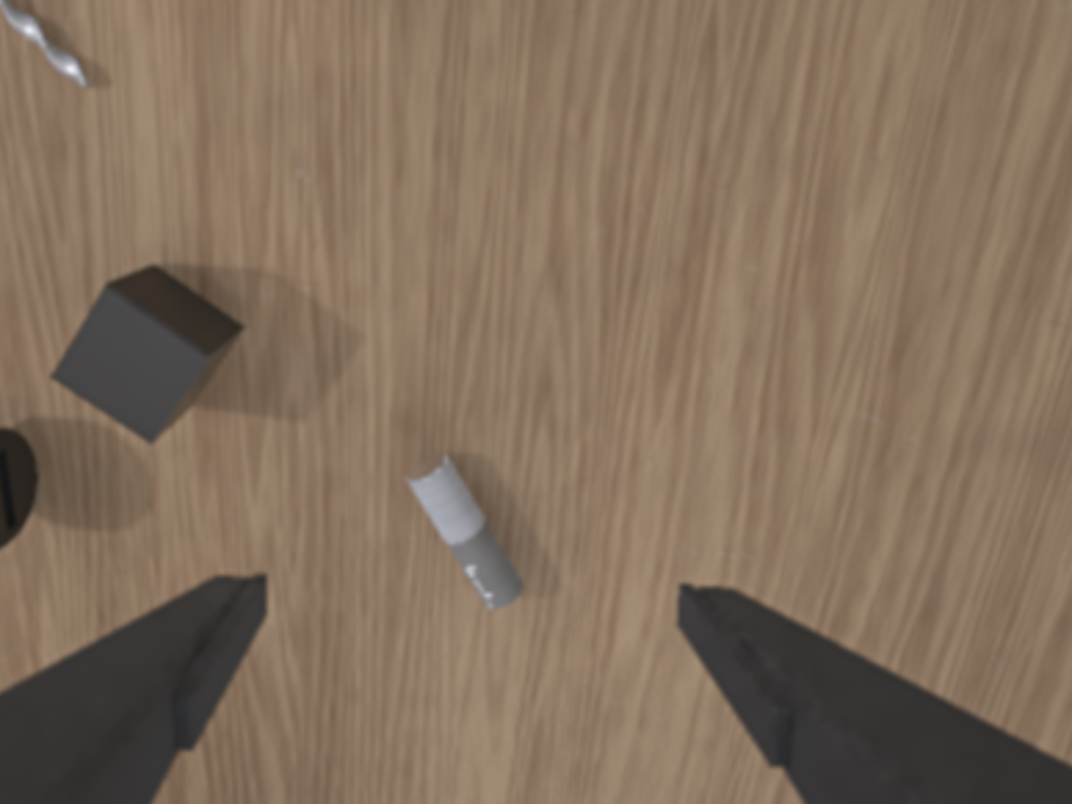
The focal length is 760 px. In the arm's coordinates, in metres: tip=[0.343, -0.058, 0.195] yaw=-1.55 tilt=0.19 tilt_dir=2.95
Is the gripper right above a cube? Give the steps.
Cube: at (147, 352)
Spot straight below the gripper: (477, 376)
Gap right in the picture ≈ -0.087 m
Gap up in the picture ≈ 0.016 m
Picture right, in the arm's axes = (cos(yaw), sin(yaw)) = (cos(-1.55), sin(-1.55)) = (0.021, -1.000)
Picture up, in the arm's axes = (-sin(yaw), cos(yaw)) = (1.000, 0.021)
Move = gap right · picture right + gap up · picture up = -0.087 · (0.021, -1.000) + 0.016 · (1.000, 0.021) = (0.014, 0.087) m
Target = tip + move = (0.343, -0.058) + (0.014, 0.087) = (0.357, 0.029) m
Distance to move = √(0.014² + 0.087²) = 0.088 m
Lined up (within 0.02 m)? 0.088 ≥ 0.02, so no
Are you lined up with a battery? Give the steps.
Battery: at (465, 531)
Spot straight below the gripper: (477, 376)
Gap right in the picture ≈ -0.003 m
Gap up in the picture ≈ -0.045 m
Picture right, in the arm's axes = (cos(yaw), sin(yaw)) = (cos(-1.55), sin(-1.55)) = (0.021, -1.000)
Picture up, in the arm's axes = (-sin(yaw), cos(yaw)) = (1.000, 0.021)
Move = gap right · picture right + gap up · picture up = -0.003 · (0.021, -1.000) + (-0.045) · (1.000, 0.021) = (-0.045, 0.002) m
Target = tip + move = (0.343, -0.058) + (-0.045, 0.002) = (0.298, -0.056) m
Distance to move = √((-0.045)² + 0.002²) = 0.045 m
Lined up (within 0.02 m)? 0.045 ≥ 0.02, so no
